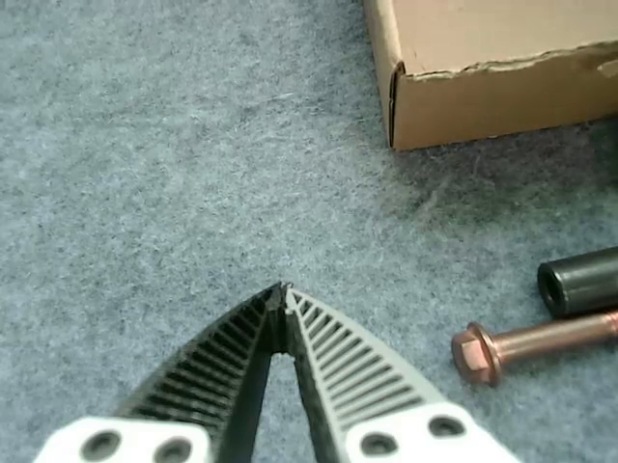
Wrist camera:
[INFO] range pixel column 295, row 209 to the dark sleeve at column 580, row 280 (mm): 101
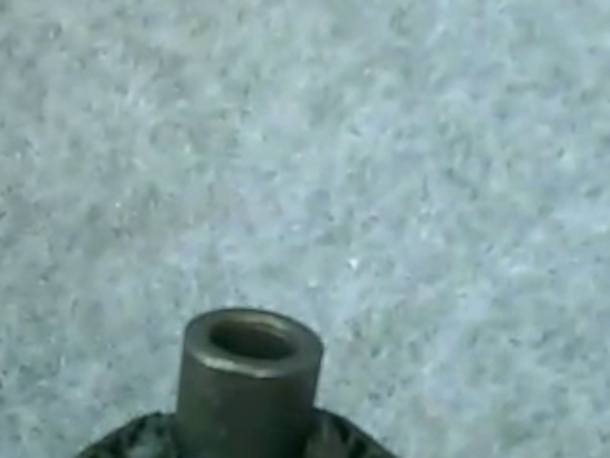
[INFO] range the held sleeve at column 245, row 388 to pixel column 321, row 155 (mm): 65
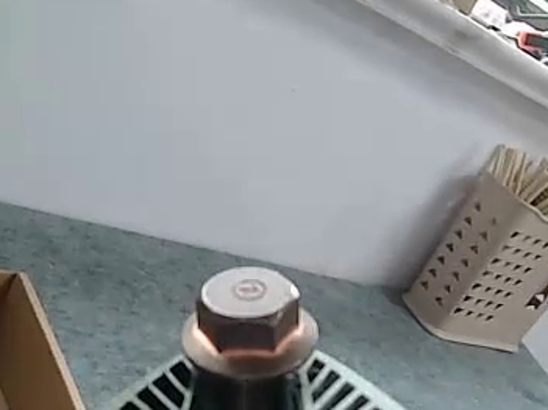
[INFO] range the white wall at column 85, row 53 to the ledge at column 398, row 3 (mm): 225
